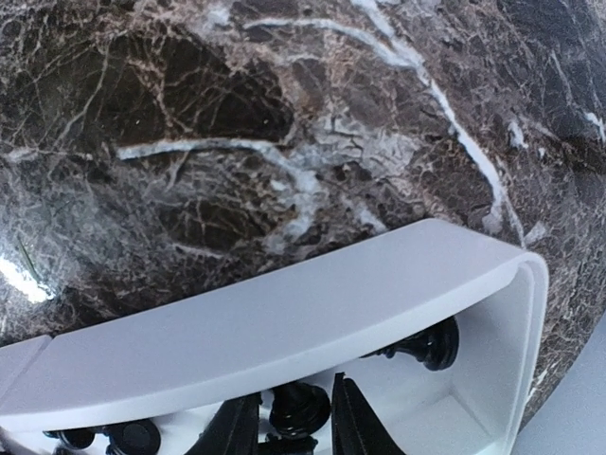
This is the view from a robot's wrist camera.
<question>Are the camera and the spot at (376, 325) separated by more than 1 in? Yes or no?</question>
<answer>Yes</answer>
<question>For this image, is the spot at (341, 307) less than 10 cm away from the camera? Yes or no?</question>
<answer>Yes</answer>
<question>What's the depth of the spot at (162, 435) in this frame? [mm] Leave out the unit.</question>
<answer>93</answer>
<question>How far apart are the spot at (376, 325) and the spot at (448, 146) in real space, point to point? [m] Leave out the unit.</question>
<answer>0.067</answer>
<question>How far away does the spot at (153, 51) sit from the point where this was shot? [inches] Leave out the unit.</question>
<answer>2.8</answer>
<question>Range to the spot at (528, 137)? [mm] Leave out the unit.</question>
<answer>98</answer>
